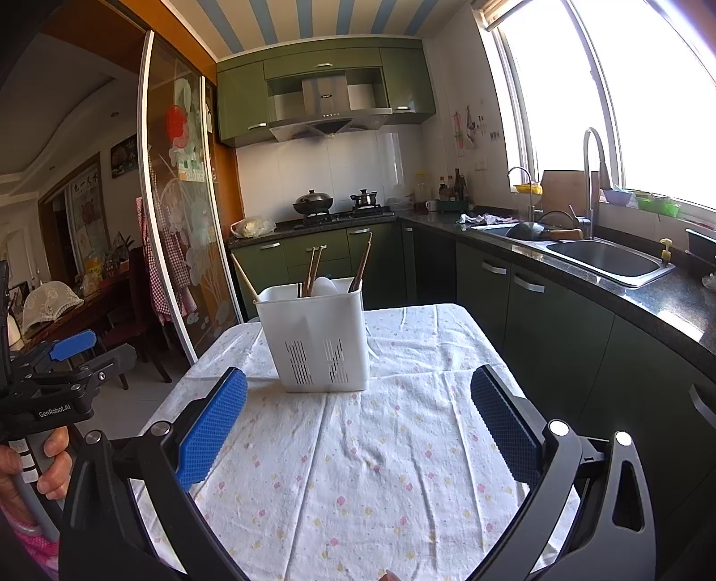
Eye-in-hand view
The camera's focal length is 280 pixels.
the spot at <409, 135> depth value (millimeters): 2235
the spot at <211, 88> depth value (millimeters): 1505
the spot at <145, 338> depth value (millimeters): 1500
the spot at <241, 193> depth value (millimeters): 2251
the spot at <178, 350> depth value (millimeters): 2004
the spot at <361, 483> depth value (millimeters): 245
